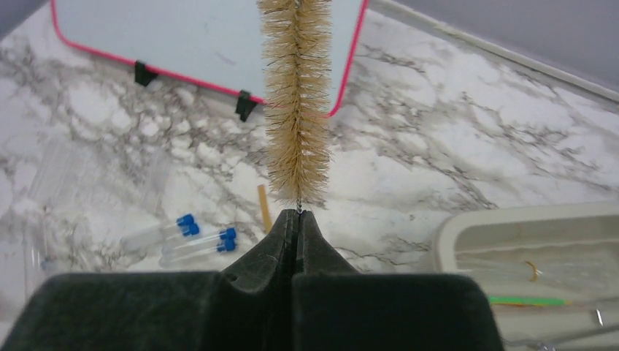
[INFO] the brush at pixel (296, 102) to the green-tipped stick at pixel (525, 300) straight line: 36.3 centimetres
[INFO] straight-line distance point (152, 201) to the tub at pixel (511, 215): 37.2 centimetres
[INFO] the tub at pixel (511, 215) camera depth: 23.3 centimetres
